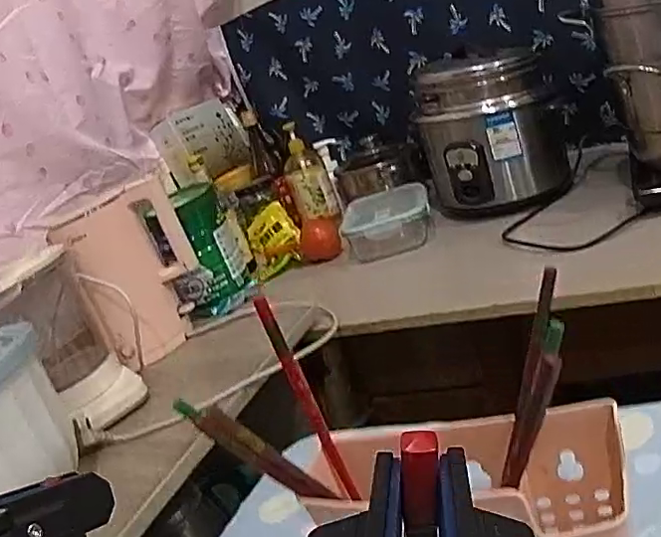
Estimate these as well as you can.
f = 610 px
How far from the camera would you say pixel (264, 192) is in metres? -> Maybe 1.205 m.
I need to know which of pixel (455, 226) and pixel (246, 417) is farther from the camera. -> Pixel (455, 226), it's more distant.
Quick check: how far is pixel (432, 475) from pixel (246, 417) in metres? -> roughly 0.760 m
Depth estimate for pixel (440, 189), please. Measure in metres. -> That's 1.050 m.
